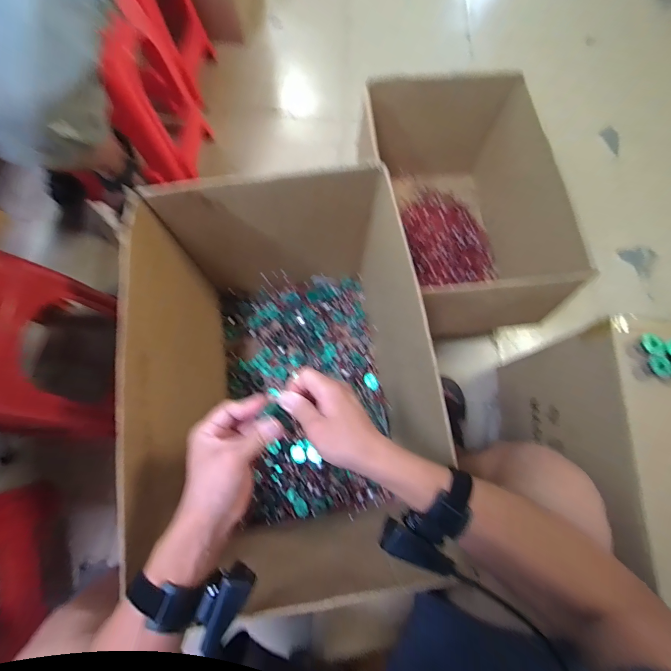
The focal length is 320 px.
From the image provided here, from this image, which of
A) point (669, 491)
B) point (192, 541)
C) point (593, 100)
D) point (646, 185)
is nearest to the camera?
point (192, 541)

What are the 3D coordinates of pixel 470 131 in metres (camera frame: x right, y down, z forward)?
(0.411, -0.617, 0.977)

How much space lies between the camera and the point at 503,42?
5.182 feet

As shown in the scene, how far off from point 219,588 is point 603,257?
1.675 metres

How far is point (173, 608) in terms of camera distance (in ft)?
0.949

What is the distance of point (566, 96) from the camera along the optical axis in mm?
1445

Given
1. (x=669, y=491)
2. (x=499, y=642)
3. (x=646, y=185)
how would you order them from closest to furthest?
(x=499, y=642)
(x=669, y=491)
(x=646, y=185)

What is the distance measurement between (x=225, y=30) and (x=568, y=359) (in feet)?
5.561

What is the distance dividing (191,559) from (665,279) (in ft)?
4.702

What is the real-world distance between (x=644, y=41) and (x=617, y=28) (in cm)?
12.8

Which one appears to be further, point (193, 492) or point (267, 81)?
point (267, 81)

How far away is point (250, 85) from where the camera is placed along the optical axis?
148.2 centimetres

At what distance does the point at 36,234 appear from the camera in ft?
3.413

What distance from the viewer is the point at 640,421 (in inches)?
31.58

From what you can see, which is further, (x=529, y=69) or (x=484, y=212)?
(x=529, y=69)

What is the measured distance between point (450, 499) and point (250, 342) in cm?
74.5

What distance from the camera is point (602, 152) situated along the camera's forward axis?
1.352 metres

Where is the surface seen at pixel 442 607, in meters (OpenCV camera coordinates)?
(0.142, 0.363, 0.430)

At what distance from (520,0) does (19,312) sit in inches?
94.90

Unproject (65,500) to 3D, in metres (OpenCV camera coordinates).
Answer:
(-0.692, 0.424, 0.826)

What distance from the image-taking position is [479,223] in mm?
1019

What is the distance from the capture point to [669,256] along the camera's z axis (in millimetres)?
1042

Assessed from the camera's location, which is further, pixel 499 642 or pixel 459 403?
pixel 459 403
